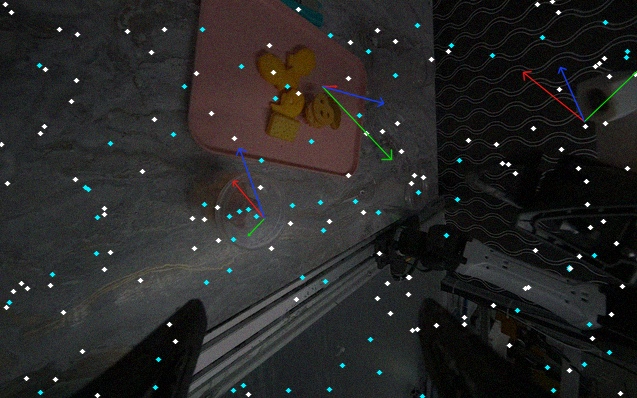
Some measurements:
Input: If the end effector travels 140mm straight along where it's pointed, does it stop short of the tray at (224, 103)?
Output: yes
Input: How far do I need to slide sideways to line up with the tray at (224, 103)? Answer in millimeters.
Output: 115 left
